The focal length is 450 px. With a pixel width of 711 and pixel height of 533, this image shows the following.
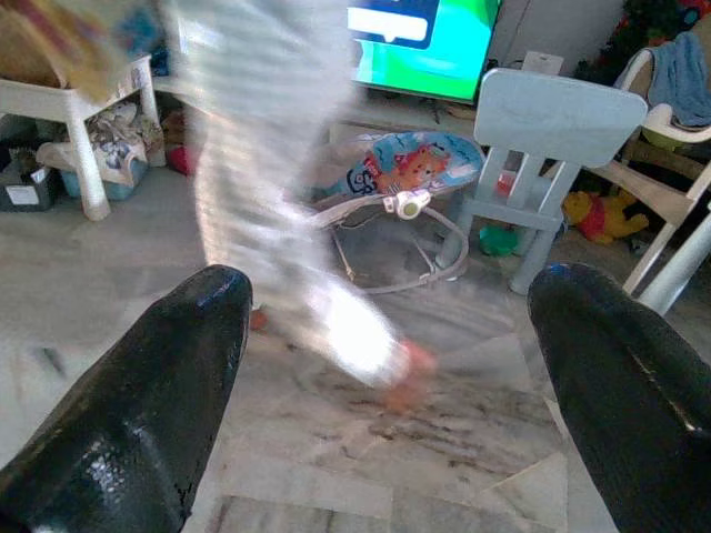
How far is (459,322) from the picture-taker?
1.24 meters

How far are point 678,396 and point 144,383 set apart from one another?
7.2 centimetres

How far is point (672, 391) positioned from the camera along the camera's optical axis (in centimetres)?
6.1

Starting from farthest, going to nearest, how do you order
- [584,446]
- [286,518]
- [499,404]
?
[499,404]
[286,518]
[584,446]

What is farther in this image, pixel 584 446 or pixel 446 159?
pixel 446 159

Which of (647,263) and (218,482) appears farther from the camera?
(647,263)

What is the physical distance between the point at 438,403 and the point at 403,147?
0.78 meters

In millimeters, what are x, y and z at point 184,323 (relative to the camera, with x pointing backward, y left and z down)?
(-73, 28, 10)

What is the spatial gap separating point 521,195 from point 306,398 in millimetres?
764

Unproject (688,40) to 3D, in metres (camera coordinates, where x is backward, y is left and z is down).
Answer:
(-1.380, -1.016, -0.679)

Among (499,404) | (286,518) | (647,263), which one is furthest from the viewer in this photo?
(647,263)

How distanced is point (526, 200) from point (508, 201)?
4.9 centimetres

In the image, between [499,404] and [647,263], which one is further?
[647,263]

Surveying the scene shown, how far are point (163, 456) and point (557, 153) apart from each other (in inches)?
46.95

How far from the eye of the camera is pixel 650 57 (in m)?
1.37

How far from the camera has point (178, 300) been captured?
0.08 m

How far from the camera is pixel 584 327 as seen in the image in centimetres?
8.1

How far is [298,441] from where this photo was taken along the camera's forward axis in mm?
917

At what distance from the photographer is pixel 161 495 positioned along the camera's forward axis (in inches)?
2.51

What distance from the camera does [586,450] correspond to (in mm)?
81

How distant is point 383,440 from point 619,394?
3.081 ft

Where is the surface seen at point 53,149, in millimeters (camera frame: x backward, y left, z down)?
(-1362, 922, -343)

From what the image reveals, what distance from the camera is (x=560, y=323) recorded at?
90mm
